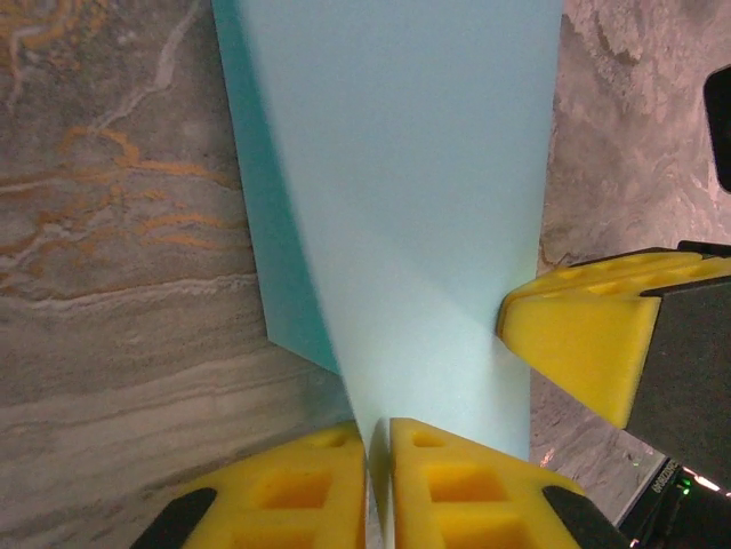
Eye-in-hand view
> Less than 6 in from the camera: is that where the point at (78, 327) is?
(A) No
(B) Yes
B
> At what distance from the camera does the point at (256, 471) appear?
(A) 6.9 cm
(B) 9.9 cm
A
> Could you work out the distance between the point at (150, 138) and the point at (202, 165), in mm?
9 mm
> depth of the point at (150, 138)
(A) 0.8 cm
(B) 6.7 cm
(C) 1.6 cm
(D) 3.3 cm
B
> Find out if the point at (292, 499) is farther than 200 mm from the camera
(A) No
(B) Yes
A
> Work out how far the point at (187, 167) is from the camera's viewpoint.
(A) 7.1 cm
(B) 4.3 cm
A
